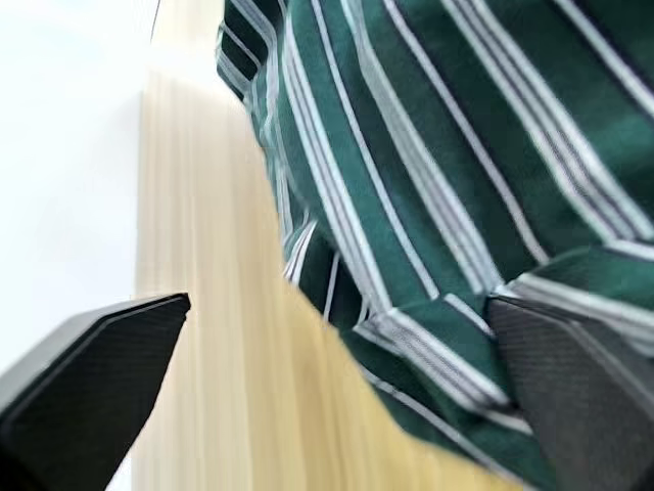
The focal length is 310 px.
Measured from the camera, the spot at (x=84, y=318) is 64 mm away.
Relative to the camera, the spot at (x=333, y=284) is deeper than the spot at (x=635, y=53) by 67 mm.
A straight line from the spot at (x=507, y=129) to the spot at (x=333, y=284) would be 88 mm long.
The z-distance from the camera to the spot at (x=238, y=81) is 252 mm.
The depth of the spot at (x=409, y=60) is 117 mm.
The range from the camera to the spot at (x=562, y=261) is 92 mm.
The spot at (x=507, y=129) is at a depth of 99 mm.
